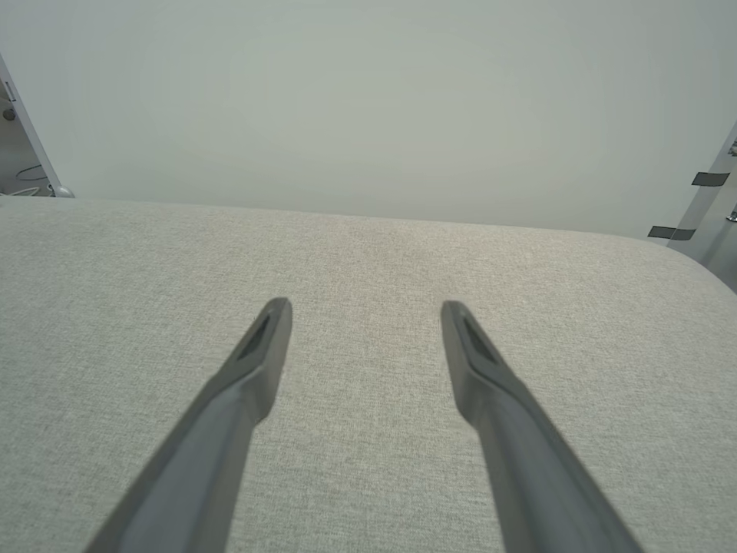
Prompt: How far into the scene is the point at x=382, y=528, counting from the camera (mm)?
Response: Around 186 mm.

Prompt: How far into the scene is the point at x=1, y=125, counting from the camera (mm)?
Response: Looks like 1958 mm.

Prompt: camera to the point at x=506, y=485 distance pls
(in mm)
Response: It's 66 mm away.

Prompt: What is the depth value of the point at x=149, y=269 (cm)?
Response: About 33.7 cm from the camera.

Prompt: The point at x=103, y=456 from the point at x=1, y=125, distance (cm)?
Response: My estimate is 277.8 cm.

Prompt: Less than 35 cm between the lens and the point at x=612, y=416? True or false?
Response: True

